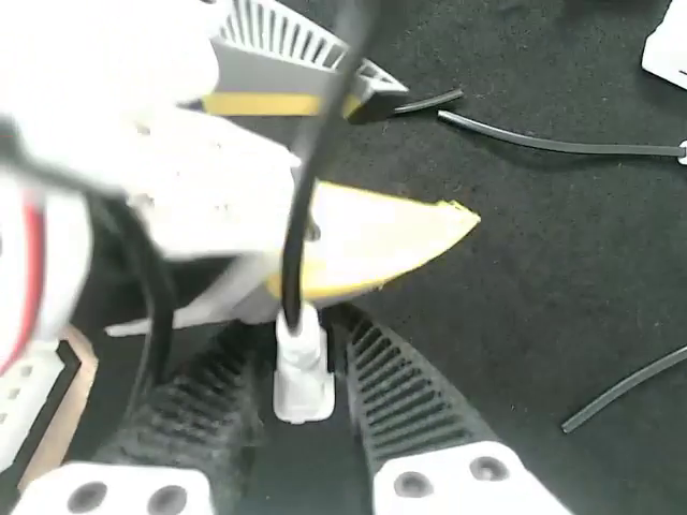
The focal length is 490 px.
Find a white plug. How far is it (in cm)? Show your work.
Position in the image: (302, 387)
Opposite edges: (276, 363), (327, 363)
Size in the image = 327 - 276 = 51 px
Physical size: about 1.2 cm
Distance from the camera = focal length * physical size / size in the image = 490 * 1.2 / 51 = 11.5 cm
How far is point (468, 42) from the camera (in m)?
0.262
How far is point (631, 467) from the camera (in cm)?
22.9
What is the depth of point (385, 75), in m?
0.144
